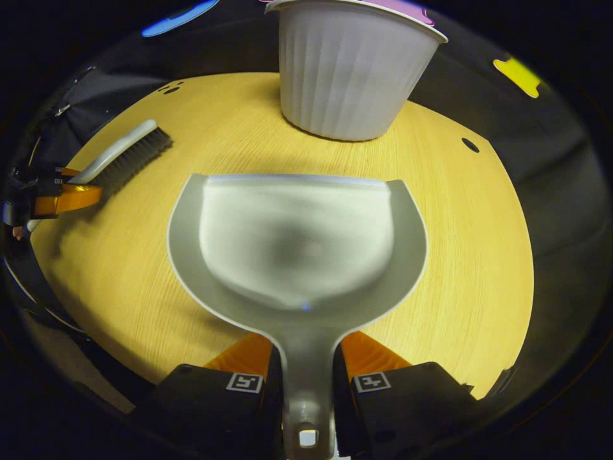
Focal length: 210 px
Query: Given the spot at (260, 118) and the spot at (168, 336), return the one closer to the camera.
Result: The spot at (168, 336).
Query: distance from the spot at (165, 317) to the dustpan seen at (298, 243)?
Result: 15.0 centimetres.
Query: So how far away from us is the dustpan seen at (298, 243) in this picture?
Result: 17.3 centimetres.
Query: Which object lies further away from the lens, the spot at (384, 206) or the spot at (289, 119)?
Result: The spot at (289, 119).
Query: Please tell me the depth of the spot at (380, 246) as seen from the camera.
Result: 17.3 centimetres.
Query: Depth of the spot at (165, 317) from the viewer?
Result: 13.9 centimetres.
Query: What's the depth to the spot at (383, 263)?
Result: 16.5 centimetres.
